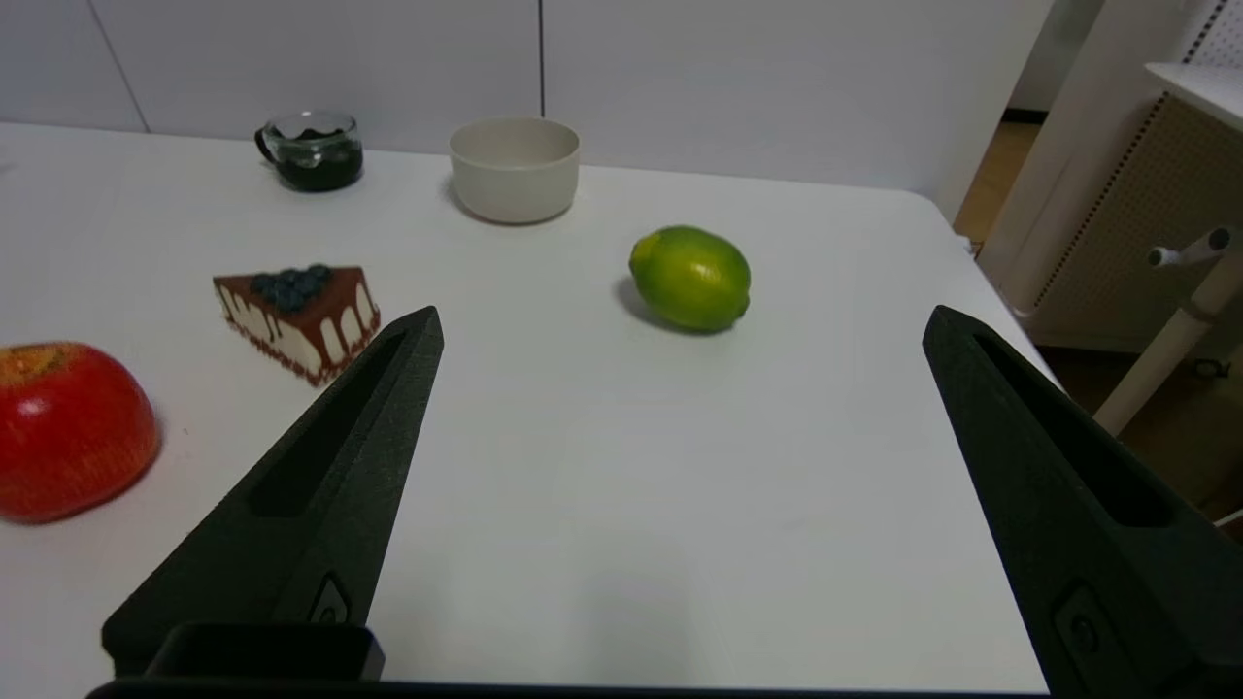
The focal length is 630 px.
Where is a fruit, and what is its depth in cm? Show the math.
Pixel: (80, 430)
Opposite edges: (80, 344), (80, 511)
Apparent size = 511 − 344 = 167 px
Actual size ≈ 8.1 cm
Distance from the camera = focal length × actual size / apparent size = 630 × 8.1 / 167 = 30.6 cm
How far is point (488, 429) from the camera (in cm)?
36.9
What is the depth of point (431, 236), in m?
0.537
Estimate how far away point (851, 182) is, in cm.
66.0
